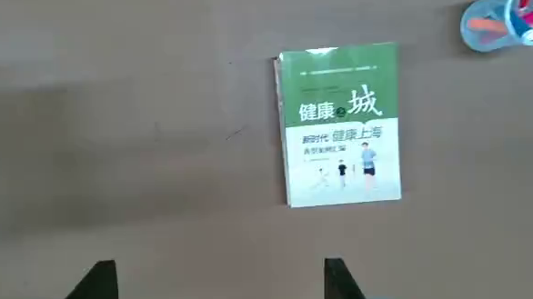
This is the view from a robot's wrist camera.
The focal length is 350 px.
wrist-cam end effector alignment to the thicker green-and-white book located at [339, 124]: 15.3cm right, 3.1cm up.
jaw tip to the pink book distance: Not in view.
